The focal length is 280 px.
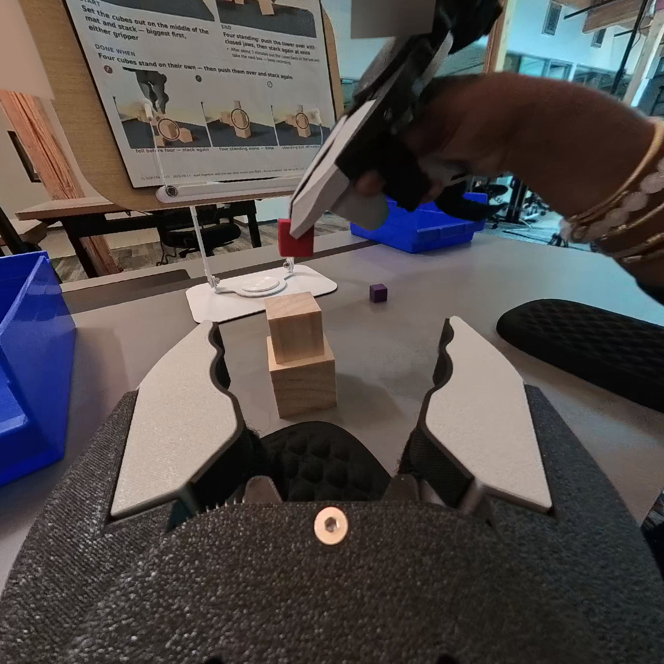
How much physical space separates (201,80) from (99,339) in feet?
1.105

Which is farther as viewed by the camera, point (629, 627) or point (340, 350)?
point (340, 350)

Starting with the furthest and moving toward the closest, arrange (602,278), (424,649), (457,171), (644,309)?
(602,278), (644,309), (457,171), (424,649)

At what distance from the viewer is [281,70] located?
361mm

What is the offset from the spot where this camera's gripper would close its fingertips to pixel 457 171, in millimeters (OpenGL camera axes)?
(95, 113, -66)

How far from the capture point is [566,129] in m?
0.162

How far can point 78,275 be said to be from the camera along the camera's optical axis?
287.1 centimetres

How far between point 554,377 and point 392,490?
10.88 inches

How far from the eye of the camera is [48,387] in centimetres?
21.7

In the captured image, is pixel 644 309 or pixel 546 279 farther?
pixel 546 279

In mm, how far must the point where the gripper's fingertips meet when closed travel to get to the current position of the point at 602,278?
528

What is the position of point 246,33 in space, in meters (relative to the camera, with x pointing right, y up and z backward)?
(-0.102, 0.359, -0.335)

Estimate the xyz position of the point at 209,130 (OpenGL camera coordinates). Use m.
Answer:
(-0.147, 0.242, -0.335)

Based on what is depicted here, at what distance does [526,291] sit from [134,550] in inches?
19.82

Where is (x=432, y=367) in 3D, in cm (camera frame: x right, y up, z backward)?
(10.0, -3.5, -27.8)

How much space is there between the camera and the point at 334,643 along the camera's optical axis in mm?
38

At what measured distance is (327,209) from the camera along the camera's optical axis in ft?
0.605

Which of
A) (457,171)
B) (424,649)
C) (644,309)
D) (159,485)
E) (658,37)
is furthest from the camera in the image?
(658,37)

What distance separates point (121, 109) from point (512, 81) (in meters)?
0.361

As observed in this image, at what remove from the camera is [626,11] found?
4.803 metres

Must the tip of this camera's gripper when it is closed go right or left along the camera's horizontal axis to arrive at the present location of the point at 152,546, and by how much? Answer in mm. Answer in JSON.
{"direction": "left", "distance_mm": 33}

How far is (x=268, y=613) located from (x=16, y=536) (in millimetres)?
231

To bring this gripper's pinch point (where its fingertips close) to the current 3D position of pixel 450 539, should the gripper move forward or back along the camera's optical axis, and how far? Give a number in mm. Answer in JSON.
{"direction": "back", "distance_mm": 97}

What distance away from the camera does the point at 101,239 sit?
2.187 meters

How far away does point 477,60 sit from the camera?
4.631 m

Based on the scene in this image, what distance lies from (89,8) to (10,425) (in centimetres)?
38.0
